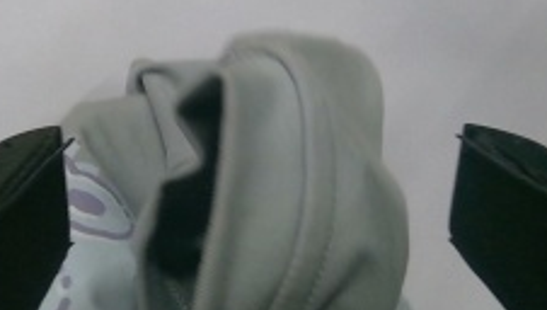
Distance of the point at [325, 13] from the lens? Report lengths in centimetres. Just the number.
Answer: 34.1
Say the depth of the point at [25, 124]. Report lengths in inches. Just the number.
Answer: 11.0
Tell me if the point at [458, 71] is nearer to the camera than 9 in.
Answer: No.
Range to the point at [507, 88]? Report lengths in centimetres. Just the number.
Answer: 32.7
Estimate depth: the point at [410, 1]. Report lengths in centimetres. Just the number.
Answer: 35.3
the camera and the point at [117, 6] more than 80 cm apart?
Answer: No.
